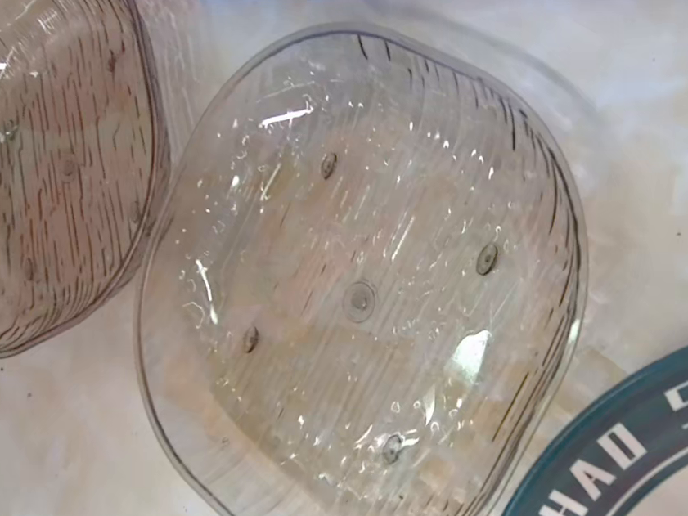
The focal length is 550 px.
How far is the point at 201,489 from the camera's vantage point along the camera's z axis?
0.188 meters

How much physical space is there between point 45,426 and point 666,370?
25.1cm

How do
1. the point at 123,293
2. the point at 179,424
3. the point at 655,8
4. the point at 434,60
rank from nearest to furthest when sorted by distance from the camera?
the point at 655,8, the point at 434,60, the point at 179,424, the point at 123,293

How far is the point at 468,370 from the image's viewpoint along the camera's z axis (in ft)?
0.521

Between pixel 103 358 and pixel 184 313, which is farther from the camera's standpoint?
pixel 103 358

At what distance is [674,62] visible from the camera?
5.48 inches

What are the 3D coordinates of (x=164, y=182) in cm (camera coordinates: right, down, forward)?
(-6.6, -2.6, 24.2)

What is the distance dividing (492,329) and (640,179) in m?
0.057

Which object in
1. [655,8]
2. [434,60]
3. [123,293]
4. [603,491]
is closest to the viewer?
[603,491]

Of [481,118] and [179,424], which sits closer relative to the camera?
[481,118]

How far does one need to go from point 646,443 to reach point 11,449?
0.874ft

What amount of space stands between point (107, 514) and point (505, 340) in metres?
0.176

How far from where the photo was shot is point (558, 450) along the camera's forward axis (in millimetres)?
123

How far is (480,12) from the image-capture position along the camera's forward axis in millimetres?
175

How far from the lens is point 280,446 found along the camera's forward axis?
193 mm

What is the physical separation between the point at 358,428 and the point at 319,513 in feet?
0.100

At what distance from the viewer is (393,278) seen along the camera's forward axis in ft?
0.585

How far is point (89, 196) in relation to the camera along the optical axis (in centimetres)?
26.6

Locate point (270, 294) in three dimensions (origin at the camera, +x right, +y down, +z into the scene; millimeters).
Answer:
(-24, 13, 205)

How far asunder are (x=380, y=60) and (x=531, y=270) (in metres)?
0.086

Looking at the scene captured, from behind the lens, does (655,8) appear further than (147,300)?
No

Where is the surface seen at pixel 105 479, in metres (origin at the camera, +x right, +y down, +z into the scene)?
(-0.091, 0.084, 0.238)

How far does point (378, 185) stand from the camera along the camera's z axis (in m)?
0.186
